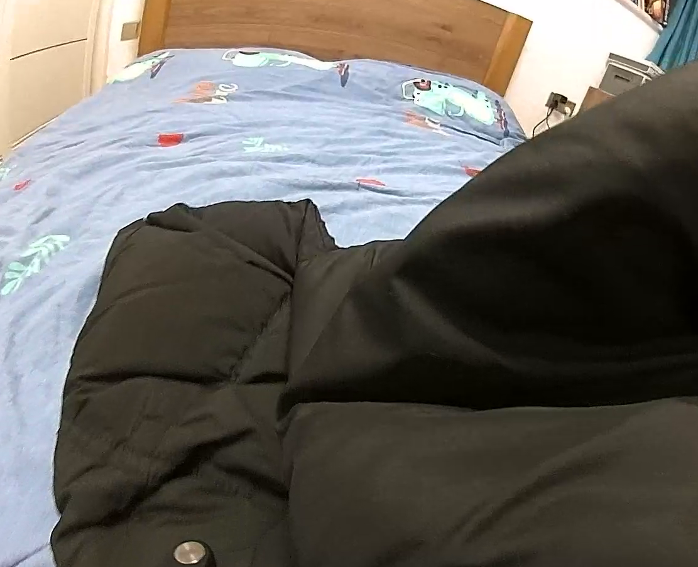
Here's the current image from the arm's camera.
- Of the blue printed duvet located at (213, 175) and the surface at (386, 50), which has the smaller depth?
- The blue printed duvet located at (213, 175) is nearer.
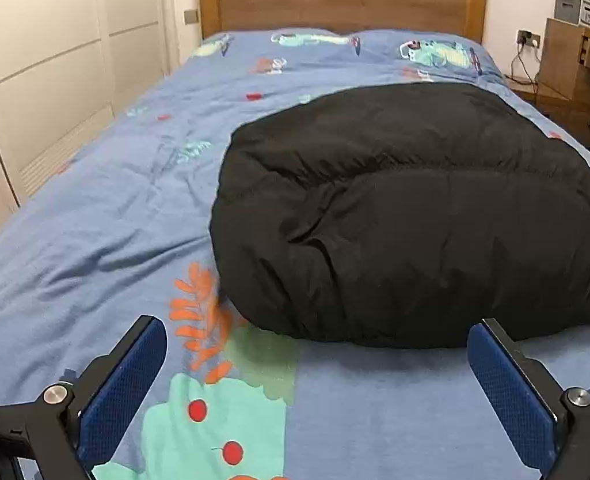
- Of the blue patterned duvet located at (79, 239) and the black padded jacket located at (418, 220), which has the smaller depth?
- The black padded jacket is nearer.
